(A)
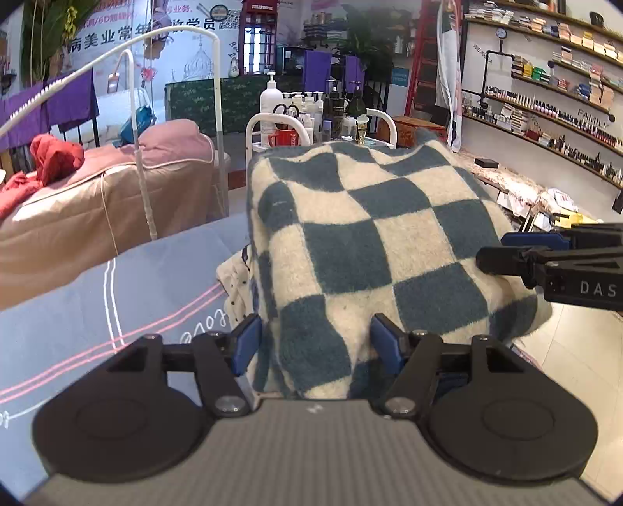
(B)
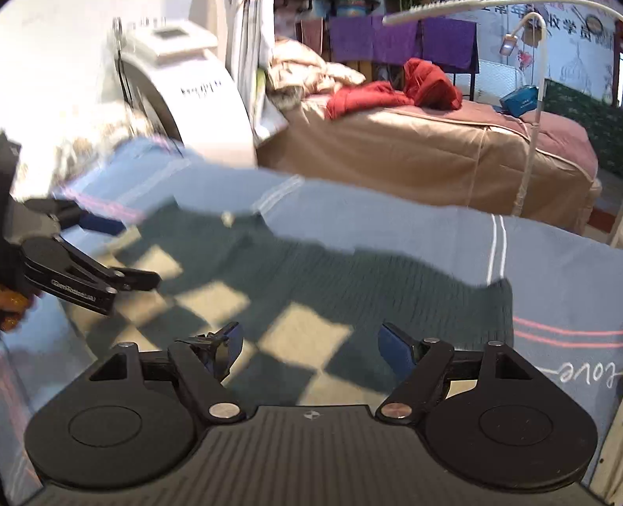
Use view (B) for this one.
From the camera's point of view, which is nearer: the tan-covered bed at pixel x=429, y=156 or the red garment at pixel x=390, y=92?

The tan-covered bed.

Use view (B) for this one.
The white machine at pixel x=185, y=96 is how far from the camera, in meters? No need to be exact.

Approx. 0.8 m.

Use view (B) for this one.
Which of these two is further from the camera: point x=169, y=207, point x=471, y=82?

Point x=471, y=82.

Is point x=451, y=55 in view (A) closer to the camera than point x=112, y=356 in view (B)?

No.

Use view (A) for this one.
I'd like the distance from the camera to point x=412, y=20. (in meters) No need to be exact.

Approx. 1.9 m.

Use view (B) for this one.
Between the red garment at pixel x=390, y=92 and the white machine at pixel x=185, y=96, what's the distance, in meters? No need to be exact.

Approx. 0.8 m.

